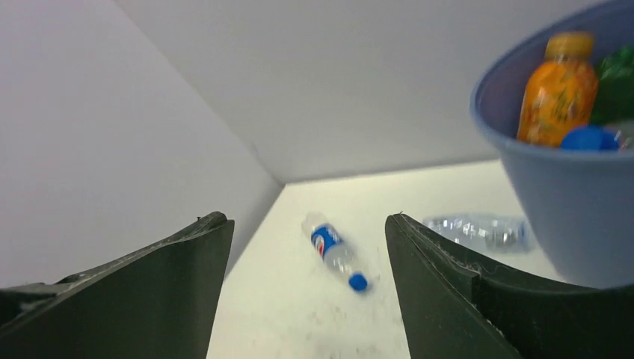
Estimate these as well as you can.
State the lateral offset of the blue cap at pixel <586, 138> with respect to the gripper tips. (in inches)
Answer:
7.6 inches to the right
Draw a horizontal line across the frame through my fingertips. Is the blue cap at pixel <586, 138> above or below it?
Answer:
above
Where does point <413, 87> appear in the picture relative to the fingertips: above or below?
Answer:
above
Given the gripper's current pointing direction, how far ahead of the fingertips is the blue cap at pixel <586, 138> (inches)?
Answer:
3.2 inches
